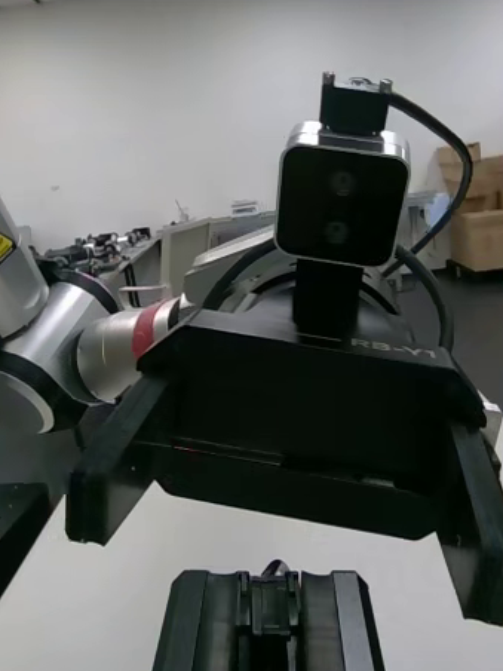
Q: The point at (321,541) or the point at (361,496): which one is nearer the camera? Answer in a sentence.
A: Between the point at (361,496) and the point at (321,541), the nearer to the camera turns out to be the point at (361,496).
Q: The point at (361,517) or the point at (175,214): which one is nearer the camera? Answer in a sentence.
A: Between the point at (175,214) and the point at (361,517), the nearer to the camera turns out to be the point at (361,517).
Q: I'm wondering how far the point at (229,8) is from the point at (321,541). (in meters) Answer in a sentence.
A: The vector from the point at (321,541) to the point at (229,8) has a length of 5.06 meters.
